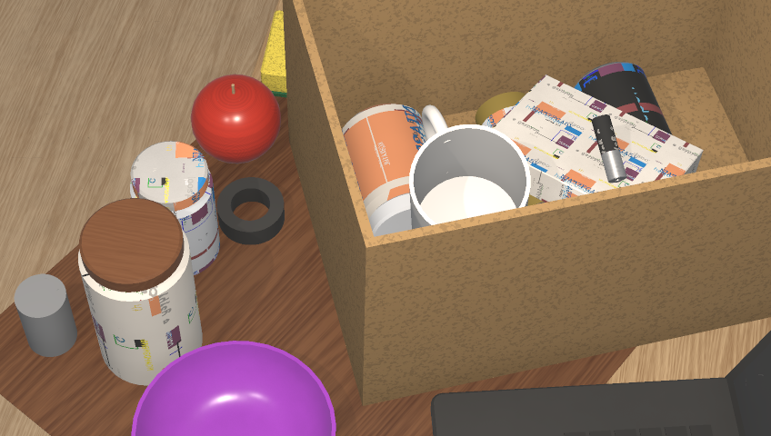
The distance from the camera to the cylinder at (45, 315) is 115cm.
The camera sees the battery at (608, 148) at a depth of 116cm.
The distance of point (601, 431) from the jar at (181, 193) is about 36cm.
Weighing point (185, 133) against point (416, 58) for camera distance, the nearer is point (416, 58).
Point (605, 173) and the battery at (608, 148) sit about 2cm from each other.
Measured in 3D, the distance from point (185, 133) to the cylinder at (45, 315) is 114cm.
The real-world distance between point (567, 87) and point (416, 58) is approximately 12cm.
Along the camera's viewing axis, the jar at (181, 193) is 116cm out.
